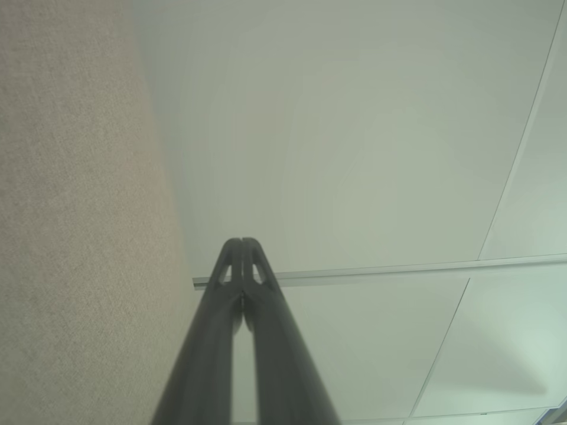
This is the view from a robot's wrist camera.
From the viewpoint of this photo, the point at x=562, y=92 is 786 millimeters away.
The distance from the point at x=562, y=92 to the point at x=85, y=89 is 1051 millimeters.
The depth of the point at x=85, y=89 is 226 millimeters.
